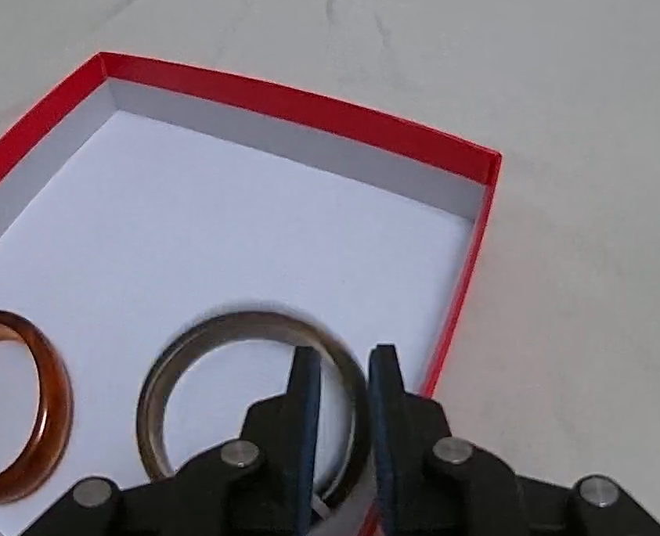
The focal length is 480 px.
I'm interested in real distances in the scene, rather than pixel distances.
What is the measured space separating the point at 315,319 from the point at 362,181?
6.8 centimetres

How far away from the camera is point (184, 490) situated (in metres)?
0.07

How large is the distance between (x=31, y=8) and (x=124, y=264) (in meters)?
0.35

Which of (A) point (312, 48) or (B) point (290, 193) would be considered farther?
(A) point (312, 48)

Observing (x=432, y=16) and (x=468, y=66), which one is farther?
(x=432, y=16)

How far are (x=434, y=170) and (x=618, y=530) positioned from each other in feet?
0.49

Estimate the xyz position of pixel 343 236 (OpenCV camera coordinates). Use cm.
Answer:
(0.5, -1.2, 18.7)

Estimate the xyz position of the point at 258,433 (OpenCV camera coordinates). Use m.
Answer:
(-0.014, 0.033, 0.092)

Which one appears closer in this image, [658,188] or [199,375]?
[199,375]

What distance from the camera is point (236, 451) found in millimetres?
81

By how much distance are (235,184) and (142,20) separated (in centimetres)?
20.3

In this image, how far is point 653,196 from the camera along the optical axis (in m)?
0.21

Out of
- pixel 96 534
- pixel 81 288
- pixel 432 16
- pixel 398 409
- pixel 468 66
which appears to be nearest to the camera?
pixel 96 534

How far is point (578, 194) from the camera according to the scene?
21.1 centimetres

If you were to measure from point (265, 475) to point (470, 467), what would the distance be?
3.6cm

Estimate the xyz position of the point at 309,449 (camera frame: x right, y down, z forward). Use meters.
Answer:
(-0.004, 0.037, 0.092)

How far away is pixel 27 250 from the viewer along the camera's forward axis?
18.6 cm

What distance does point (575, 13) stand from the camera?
33.7 centimetres

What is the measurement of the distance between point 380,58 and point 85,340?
0.23 m

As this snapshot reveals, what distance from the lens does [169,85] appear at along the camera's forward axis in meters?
0.21

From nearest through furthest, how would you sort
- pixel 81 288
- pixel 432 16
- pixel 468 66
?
pixel 81 288 < pixel 468 66 < pixel 432 16

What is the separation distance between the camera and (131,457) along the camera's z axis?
0.457ft

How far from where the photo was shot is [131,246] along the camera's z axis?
0.19 metres
